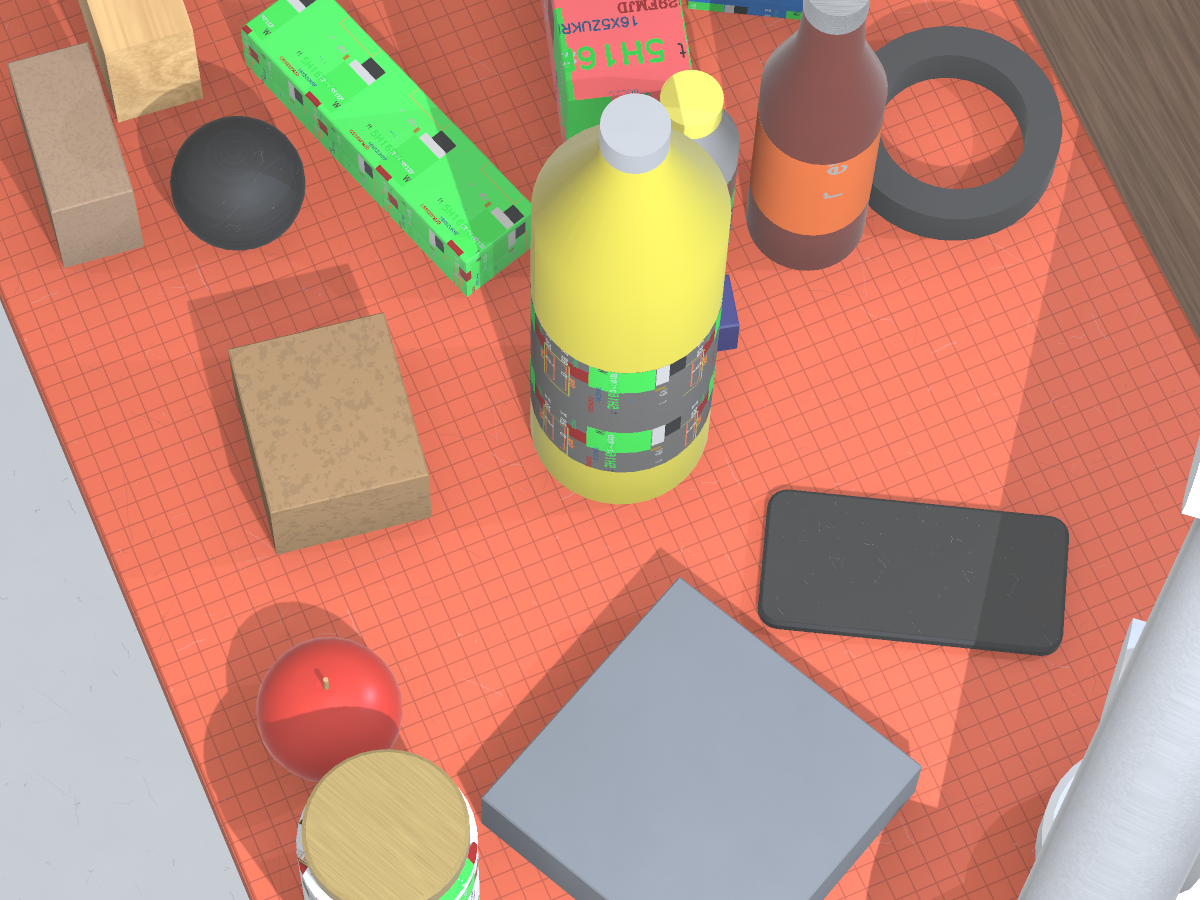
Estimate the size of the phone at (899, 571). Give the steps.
Actual size ≈ 14.7 cm
Edges: (762, 557), (1065, 588)
Size in pixels = √((1065 - 762)² + (588 - 557)²) = 305 px
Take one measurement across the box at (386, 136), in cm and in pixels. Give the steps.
Actual size ≈ 5.5 cm
Edges: (349, 172), (428, 97)
Size in pixels = √((428 - 349)² + (172 - 97)²) = 109 px
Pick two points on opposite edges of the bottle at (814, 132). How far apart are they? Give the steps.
Actual size ≈ 5.9 cm
Edges: (756, 125), (879, 140)
Size in pixels = √((879 - 756)² + (140 - 125)²) = 124 px
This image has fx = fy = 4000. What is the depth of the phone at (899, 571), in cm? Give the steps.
Distance = focal length × actual size / size in pixels = 4000 × 14.7 / 305 = 192.8 cm
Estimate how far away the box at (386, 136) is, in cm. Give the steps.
Distance = focal length × actual size / size in pixels = 4000 × 5.5 / 109 = 201.8 cm
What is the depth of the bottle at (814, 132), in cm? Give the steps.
Distance = focal length × actual size / size in pixels = 4000 × 5.9 / 124 = 190.3 cm
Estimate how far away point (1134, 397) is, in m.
1.979
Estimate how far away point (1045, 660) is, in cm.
192.4
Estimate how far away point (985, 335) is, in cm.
199.1
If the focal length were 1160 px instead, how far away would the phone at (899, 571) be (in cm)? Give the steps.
Distance = focal length × actual size / size in pixels = 1160 × 14.7 / 305 = 55.9 cm
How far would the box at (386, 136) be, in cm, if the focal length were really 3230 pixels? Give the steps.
Distance = focal length × actual size / size in pixels = 3230 × 5.5 / 109 = 163.0 cm
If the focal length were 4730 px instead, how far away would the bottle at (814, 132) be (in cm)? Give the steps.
Distance = focal length × actual size / size in pixels = 4730 × 5.9 / 124 = 225.1 cm
